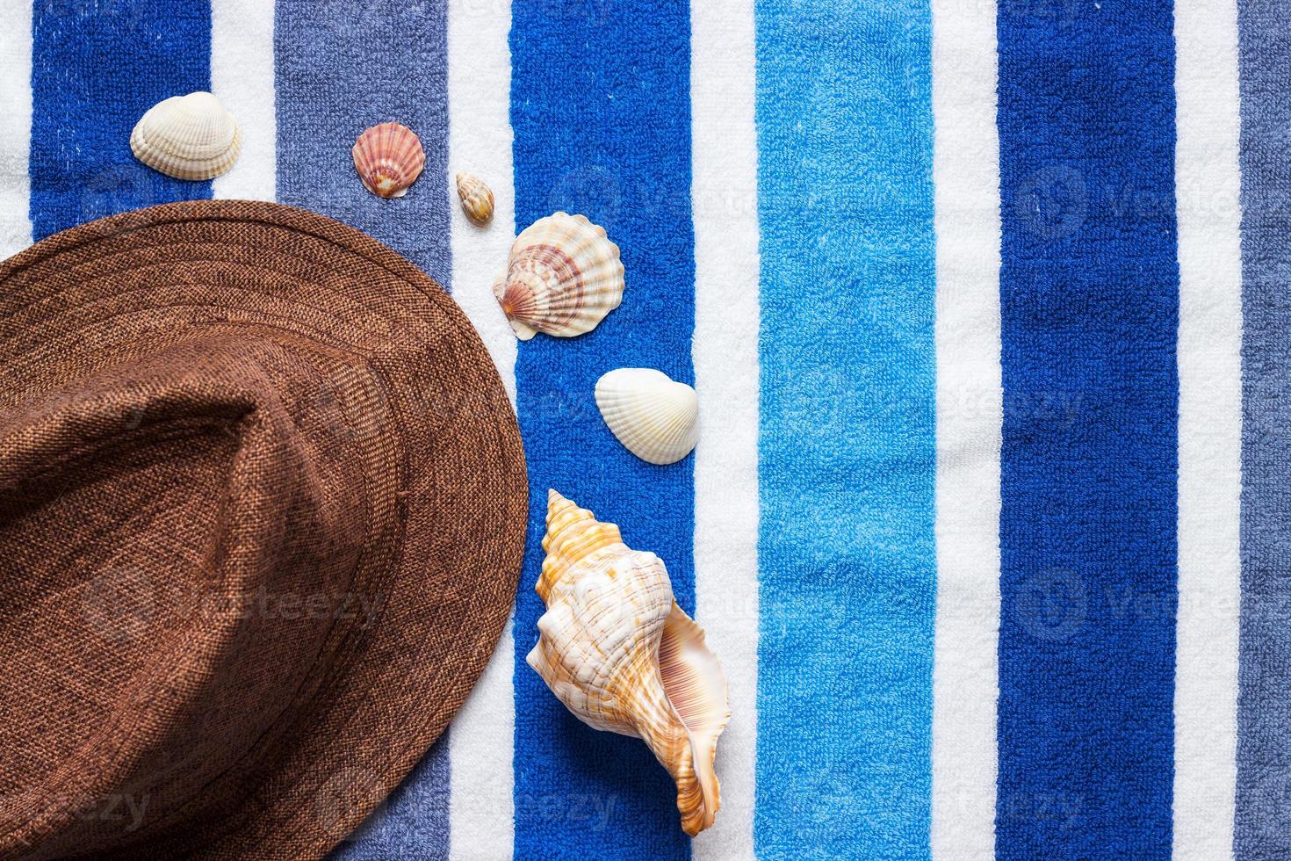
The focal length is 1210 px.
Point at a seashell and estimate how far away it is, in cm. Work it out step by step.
Location: (631, 654)
Edge pixels: (548, 493), (716, 813)
Span in pixels = sqrt((716 - 548)^2 + (813 - 493)^2) = 361 px
Actual span ≈ 12.9 cm
Depth = focal length * actual span / span in pixels = 1210 * 12.9 / 361 = 43.2 cm
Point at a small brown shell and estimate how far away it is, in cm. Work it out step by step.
Location: (560, 278)
Edge pixels: (511, 321), (607, 236)
Span in pixels = sqrt((607 - 511)^2 + (321 - 236)^2) = 128 px
Actual span ≈ 4.9 cm
Depth = focal length * actual span / span in pixels = 1210 * 4.9 / 128 = 46.3 cm
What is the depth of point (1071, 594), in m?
0.48
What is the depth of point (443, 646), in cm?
45.5
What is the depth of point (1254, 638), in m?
0.48
